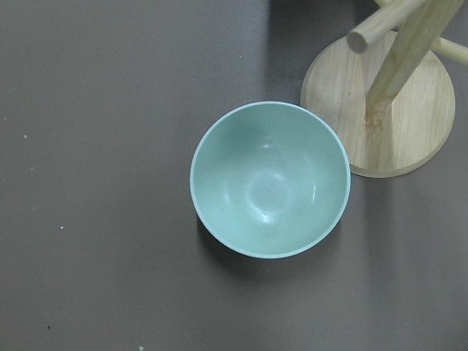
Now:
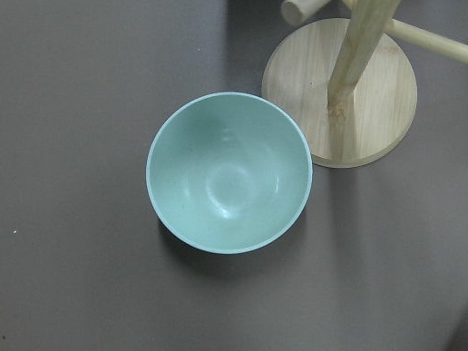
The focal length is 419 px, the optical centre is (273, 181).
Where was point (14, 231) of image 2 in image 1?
[61, 227]
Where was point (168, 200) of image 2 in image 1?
[209, 204]
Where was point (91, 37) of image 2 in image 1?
[137, 43]
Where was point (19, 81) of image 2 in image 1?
[69, 83]
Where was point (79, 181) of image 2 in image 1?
[123, 182]
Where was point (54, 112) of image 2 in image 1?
[101, 114]
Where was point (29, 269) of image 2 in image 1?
[74, 264]
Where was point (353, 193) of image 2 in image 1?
[387, 203]
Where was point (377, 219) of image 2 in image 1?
[411, 230]
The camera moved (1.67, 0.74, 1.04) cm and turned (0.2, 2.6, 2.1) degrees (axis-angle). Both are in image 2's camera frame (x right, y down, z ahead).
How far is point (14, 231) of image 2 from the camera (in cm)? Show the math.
Same point in image 1: (61, 227)
Lens distortion: small
Corrected for the turn = (61, 227) rotated by (-0.2, -2.6, -2.1) degrees = (38, 238)
Disparity in x = 38 - 14 = 24 px
Pixels from centre = 38 - 273 = -235 px
Depth = (focal length * move right - pixels from centre * move ahead) / disparity = (419 * 1.67 - (-235) * 1.04) / 24 = (699.73 - (-244.4)) / 24 = 944.13 / 24 = 39.3 cm
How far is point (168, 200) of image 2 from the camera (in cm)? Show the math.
Same point in image 1: (209, 204)
Lens distortion: small
Corrected for the turn = (209, 204) rotated by (-0.2, -2.6, -2.1) degrees = (190, 208)
Disparity in x = 190 - 168 = 22 px
Pixels from centre = 190 - 273 = -83 px
Depth = (focal length * move right - pixels from centre * move ahead) / disparity = (419 * 1.67 - (-83) * 1.04) / 22 = (699.73 - (-86.32)) / 22 = 786.05 / 22 = 35.7 cm
